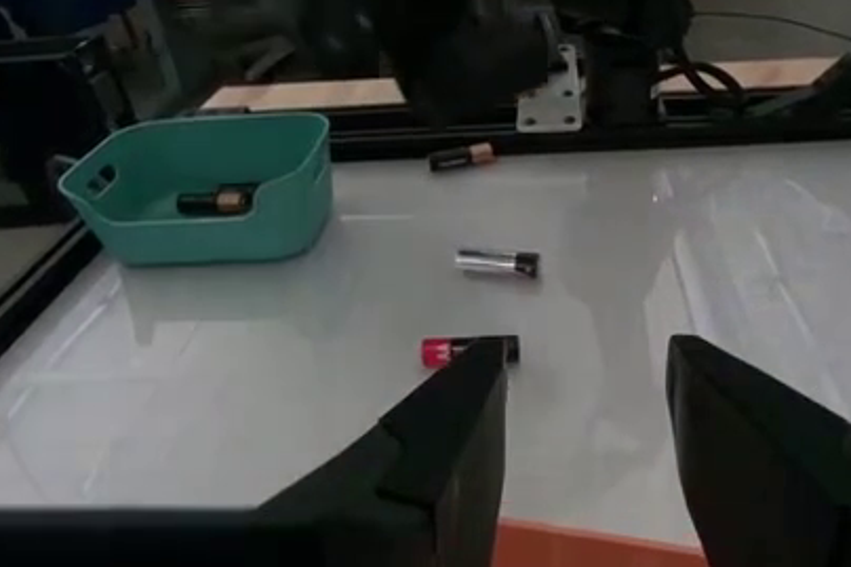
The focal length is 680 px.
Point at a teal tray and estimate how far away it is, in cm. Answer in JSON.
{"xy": [203, 186], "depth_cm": 50.0}
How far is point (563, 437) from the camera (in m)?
0.301
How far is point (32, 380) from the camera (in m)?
0.353
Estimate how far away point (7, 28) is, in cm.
294.1
